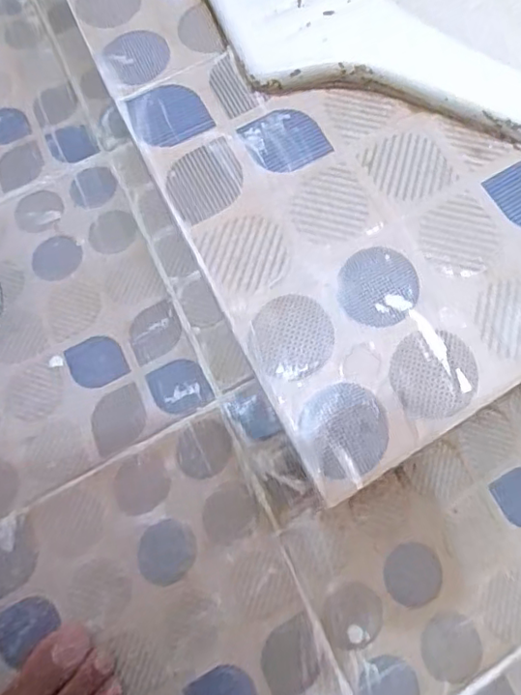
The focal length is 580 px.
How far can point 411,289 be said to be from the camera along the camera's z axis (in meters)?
0.287

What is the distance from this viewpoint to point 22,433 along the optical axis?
50.2 cm

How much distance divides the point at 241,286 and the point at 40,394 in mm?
271

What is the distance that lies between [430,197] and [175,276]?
272mm

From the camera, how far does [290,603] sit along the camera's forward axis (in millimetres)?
463

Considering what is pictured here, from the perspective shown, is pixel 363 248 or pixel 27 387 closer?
pixel 363 248

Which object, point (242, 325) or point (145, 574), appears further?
point (145, 574)

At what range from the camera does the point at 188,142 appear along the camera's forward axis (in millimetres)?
317

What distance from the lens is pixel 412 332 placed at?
284mm

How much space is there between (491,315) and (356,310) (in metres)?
0.067

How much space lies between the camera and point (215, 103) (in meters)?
0.322

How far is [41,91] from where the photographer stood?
564 mm

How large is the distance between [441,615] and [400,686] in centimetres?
5.0

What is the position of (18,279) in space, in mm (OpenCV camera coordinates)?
(-206, -64, 530)

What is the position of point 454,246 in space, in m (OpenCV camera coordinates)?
(0.101, -0.052, 0.288)

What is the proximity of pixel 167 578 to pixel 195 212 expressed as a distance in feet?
0.918

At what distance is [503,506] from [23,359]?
0.394 m

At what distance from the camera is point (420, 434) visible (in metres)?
0.277

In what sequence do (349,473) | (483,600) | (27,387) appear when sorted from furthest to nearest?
(27,387) → (483,600) → (349,473)

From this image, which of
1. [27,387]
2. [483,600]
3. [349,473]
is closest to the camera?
[349,473]

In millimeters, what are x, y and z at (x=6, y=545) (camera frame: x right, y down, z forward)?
(-178, 132, 489)

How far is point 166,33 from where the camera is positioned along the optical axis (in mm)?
336

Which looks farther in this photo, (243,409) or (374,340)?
(243,409)
